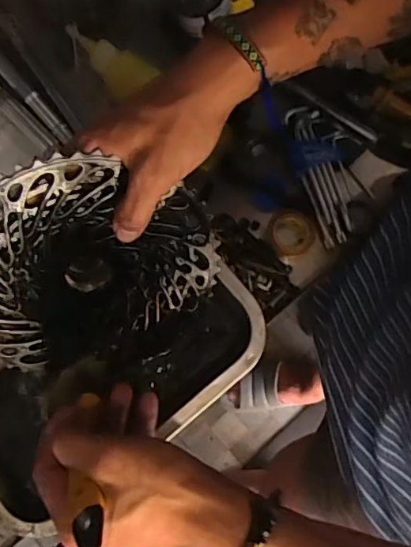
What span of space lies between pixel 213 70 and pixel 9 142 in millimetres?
250

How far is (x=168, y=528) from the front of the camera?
1.048 feet

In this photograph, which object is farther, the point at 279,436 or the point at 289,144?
the point at 279,436

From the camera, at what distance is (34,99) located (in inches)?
19.37

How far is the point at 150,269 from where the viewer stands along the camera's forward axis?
417 millimetres

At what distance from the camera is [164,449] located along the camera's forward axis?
1.093ft

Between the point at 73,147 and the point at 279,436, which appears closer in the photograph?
the point at 73,147

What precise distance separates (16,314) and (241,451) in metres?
1.033

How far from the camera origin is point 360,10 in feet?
1.044

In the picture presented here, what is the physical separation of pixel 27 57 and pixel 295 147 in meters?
0.259

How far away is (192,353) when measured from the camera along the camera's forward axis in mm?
462

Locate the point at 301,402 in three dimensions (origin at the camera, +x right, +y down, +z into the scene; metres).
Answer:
(0.230, 0.311, 1.302)

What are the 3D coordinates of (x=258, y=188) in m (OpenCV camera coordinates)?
(0.047, -0.077, 0.493)

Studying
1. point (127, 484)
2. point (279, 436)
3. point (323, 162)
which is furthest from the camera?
point (279, 436)

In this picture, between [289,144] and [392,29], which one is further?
[289,144]

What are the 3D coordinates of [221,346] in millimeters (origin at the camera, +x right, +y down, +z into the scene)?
(14, 62, 464)

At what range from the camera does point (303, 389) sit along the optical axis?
1.249 m

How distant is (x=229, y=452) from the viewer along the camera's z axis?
51.94 inches

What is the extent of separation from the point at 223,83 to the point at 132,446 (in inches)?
8.86

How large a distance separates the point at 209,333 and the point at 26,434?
0.174 meters

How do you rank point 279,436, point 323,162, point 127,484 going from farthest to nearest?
point 279,436
point 323,162
point 127,484

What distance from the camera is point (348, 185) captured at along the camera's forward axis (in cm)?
50.9

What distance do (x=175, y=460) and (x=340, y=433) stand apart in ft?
0.890
